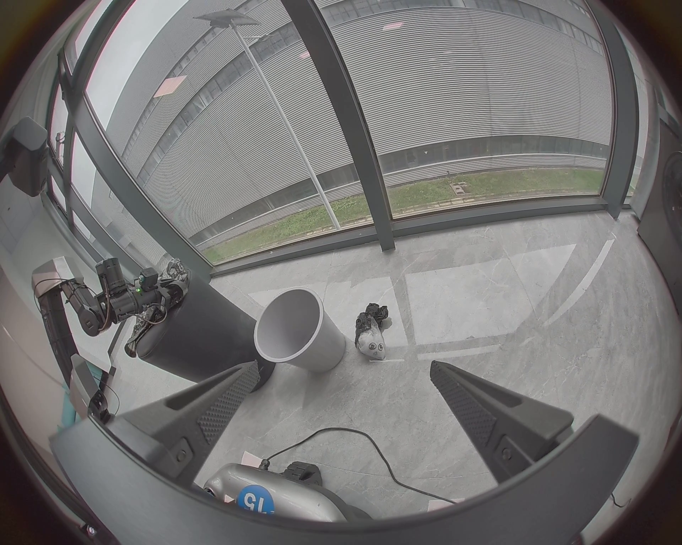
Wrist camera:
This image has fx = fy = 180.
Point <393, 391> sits 19 inches from the camera.
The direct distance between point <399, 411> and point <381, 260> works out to 24 inches.
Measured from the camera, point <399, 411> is 17 inches away.
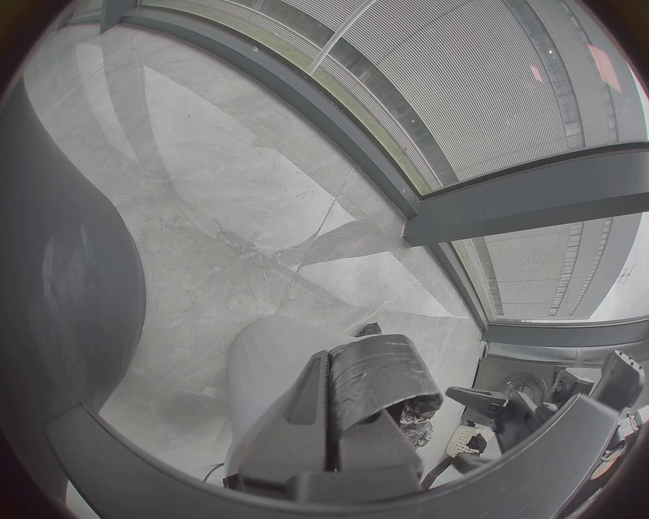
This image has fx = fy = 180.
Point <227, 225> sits 11 inches from the camera.
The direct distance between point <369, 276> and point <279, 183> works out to 13 inches.
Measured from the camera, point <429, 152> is 17 inches away.
